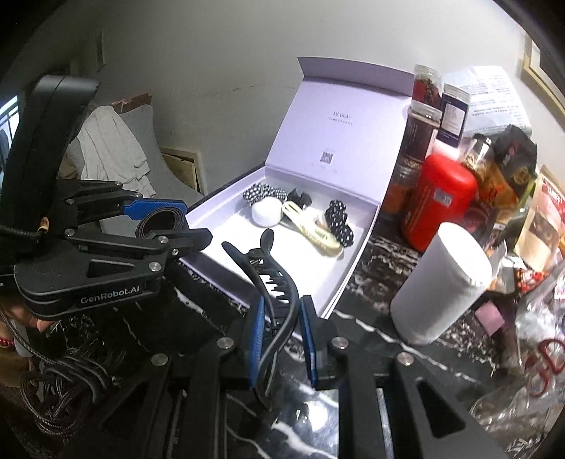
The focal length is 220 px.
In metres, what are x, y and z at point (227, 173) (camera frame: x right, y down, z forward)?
(-0.214, -0.286, 0.827)

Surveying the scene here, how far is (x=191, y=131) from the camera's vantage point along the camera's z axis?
31.20 inches

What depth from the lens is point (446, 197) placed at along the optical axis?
24.0 centimetres

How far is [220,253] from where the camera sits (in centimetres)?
30.8

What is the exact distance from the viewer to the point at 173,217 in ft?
0.524

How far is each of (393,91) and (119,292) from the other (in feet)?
1.512

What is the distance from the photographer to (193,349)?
0.681ft

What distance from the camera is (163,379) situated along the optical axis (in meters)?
0.052

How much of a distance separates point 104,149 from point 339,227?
2.932 feet

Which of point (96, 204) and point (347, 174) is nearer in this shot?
point (96, 204)

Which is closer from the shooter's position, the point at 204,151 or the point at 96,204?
the point at 96,204

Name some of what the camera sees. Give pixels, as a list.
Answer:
- open white lidded box (344, 278)

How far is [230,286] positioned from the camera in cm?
24.5

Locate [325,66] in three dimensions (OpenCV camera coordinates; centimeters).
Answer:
(8.7, -33.8, 30.4)

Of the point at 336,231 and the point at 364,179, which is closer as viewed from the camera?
the point at 336,231

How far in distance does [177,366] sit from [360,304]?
0.239m

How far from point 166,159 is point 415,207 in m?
1.126

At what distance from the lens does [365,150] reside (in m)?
0.313
